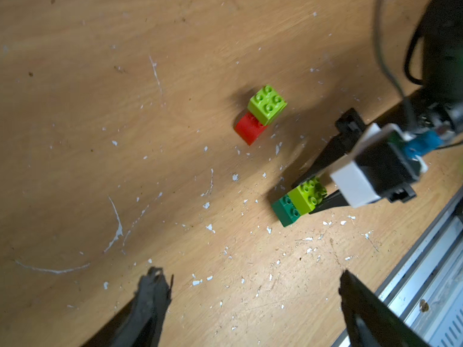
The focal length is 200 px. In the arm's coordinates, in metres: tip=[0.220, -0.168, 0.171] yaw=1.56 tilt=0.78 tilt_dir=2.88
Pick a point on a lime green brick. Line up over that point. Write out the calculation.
Lime green brick: pixel (266, 106)
Going straight down, the gripper lands at: (218, 251)
Offset right in the picture ≈ 0.042 m
Offset up in the picture ≈ 0.152 m
Picture right, in the arm's axes = (cos(yaw), sin(yaw)) = (cos(1.56), sin(1.56)) = (0.011, 1.000)
Picture up, in the arm's axes = (-sin(yaw), cos(yaw)) = (-1.000, 0.011)
Move = offset right × picture right + offset up × picture up = 0.042 × (0.011, 1.000) + 0.152 × (-1.000, 0.011) = (-0.152, 0.044) m
Goal = tip + move = (0.220, -0.168) + (-0.152, 0.044) = (0.068, -0.124) m
Distance to move = √((-0.152)² + 0.044²) = 0.158 m
Lined up already (within 0.02 m)? 0.158 ≥ 0.02, so no
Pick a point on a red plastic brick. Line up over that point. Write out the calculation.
Red plastic brick: pixel (250, 128)
Going straight down, the gripper lands at: (218, 251)
Offset right in the picture ≈ 0.033 m
Offset up in the picture ≈ 0.145 m
Picture right, in the arm's axes = (cos(yaw), sin(yaw)) = (cos(1.56), sin(1.56)) = (0.011, 1.000)
Picture up, in the arm's axes = (-sin(yaw), cos(yaw)) = (-1.000, 0.011)
Move = offset right × picture right + offset up × picture up = 0.033 × (0.011, 1.000) + 0.145 × (-1.000, 0.011) = (-0.145, 0.035) m
Goal = tip + move = (0.220, -0.168) + (-0.145, 0.035) = (0.075, -0.133) m
Distance to move = √((-0.145)² + 0.035²) = 0.149 m
Lined up already (within 0.02 m)? 0.149 ≥ 0.02, so no
